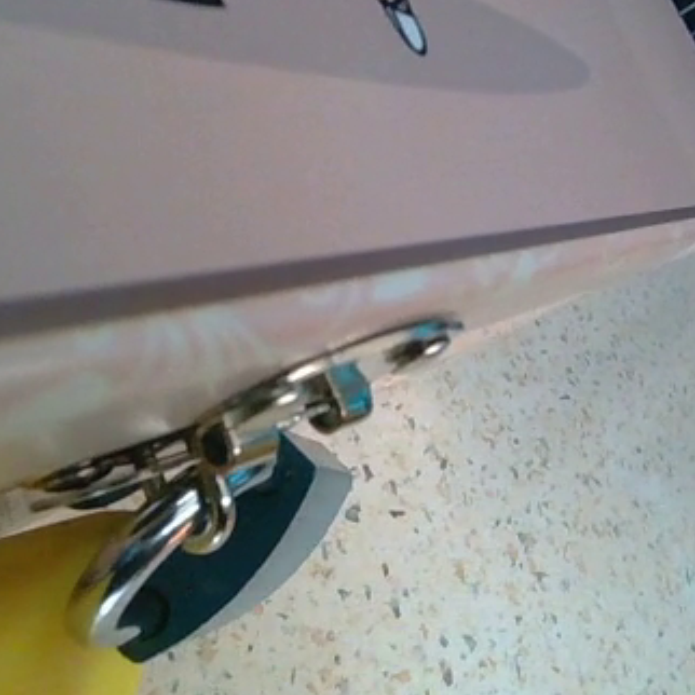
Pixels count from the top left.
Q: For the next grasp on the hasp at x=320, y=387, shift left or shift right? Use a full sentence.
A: The hasp at x=320, y=387 is positioned to the gripper's left.
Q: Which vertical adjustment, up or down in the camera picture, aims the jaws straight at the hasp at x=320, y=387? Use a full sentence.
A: For pointing at the hasp at x=320, y=387, the required shift in the wrist image is up.
